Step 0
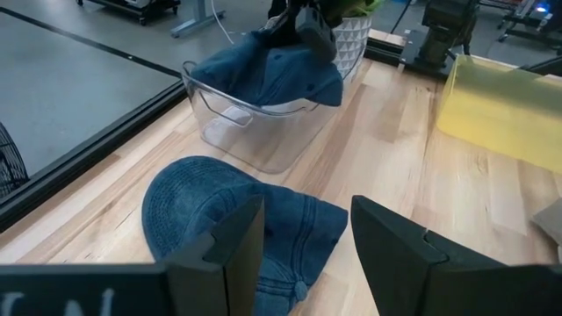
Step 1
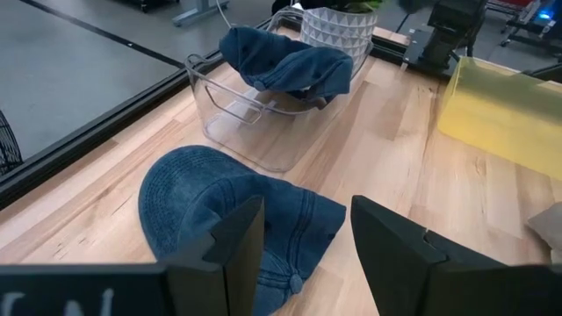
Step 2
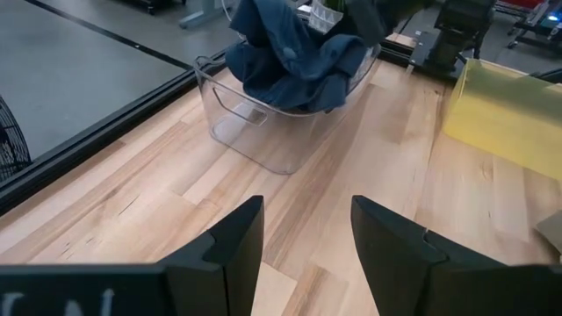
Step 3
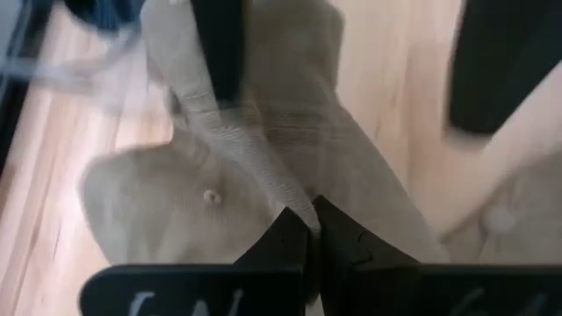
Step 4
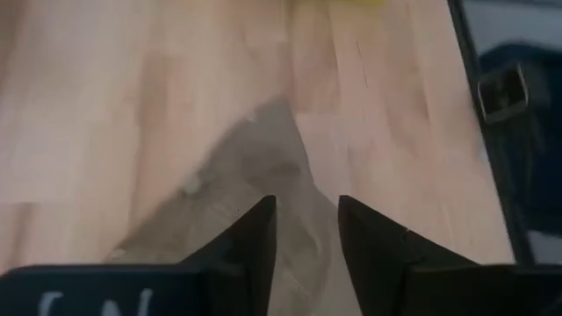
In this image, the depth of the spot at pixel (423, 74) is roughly 316 mm.
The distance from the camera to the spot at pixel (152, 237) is 218 mm.
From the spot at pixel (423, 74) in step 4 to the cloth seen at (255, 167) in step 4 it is 218 mm.
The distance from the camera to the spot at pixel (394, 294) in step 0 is 74 mm.
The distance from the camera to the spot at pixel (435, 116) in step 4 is 303 mm.
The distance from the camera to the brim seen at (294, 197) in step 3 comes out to 93 mm.
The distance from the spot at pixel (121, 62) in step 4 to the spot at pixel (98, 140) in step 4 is 78 mm.
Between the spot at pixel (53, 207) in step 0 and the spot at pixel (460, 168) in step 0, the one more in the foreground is the spot at pixel (53, 207) in step 0.
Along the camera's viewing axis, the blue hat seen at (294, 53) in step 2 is 329 mm out.
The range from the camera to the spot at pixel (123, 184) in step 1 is 332 mm.
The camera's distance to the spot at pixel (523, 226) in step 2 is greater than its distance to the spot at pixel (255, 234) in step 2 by 274 mm.
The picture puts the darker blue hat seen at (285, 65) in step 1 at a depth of 333 mm.
